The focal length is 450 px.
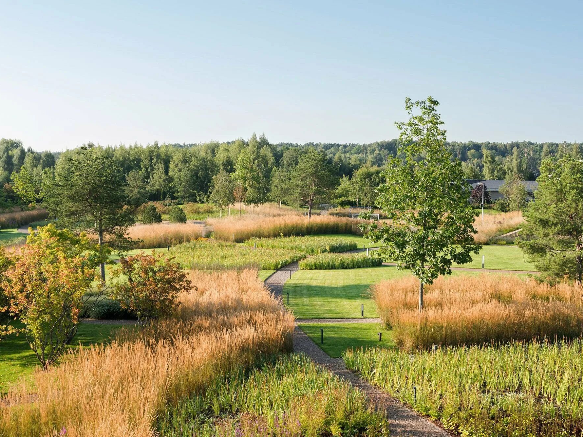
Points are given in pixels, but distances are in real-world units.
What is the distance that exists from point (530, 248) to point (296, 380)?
11775mm

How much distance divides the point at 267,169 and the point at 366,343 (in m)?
64.0

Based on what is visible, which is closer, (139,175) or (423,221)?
(423,221)

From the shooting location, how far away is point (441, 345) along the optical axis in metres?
10.8

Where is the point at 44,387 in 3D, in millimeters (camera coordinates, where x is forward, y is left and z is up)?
(7249, 3985, -2730)

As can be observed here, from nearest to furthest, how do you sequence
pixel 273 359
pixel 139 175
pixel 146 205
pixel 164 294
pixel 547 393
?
pixel 547 393, pixel 273 359, pixel 164 294, pixel 146 205, pixel 139 175

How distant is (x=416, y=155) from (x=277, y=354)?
22.2ft

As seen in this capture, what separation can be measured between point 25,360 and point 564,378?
11340mm

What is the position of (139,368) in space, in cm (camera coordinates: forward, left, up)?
(777, 263, -258)

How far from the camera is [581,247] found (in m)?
15.7

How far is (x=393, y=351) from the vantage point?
994 centimetres

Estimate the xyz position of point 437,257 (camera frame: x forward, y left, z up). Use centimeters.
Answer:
(1217, -391, -105)

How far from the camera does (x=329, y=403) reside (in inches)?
274

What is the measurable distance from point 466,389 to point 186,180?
54.3 m

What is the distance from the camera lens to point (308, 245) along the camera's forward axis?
88.1 ft

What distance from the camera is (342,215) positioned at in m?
45.0

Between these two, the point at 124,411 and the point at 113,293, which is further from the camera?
the point at 113,293

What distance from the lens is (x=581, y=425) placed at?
271 inches

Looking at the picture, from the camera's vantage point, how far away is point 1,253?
1145cm

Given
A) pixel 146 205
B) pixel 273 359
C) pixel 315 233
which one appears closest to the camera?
pixel 273 359

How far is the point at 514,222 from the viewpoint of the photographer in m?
37.0

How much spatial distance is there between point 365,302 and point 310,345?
4844mm

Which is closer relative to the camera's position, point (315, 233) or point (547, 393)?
point (547, 393)
